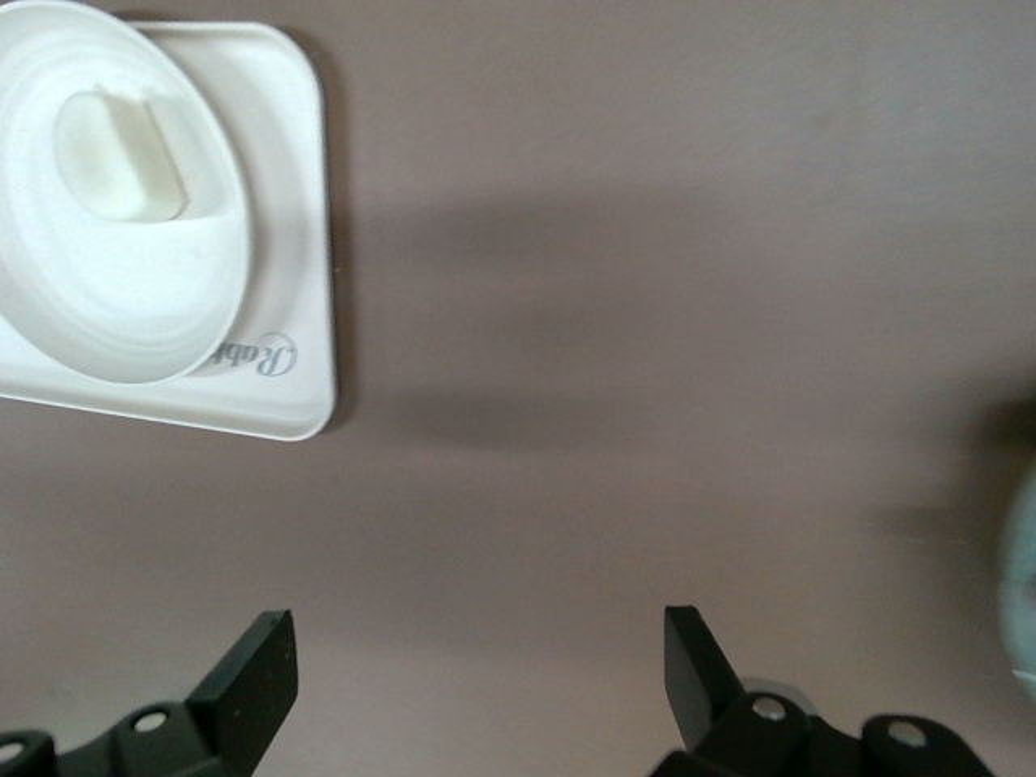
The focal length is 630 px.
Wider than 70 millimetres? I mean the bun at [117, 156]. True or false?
False.
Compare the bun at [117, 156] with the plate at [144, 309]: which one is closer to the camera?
The bun.
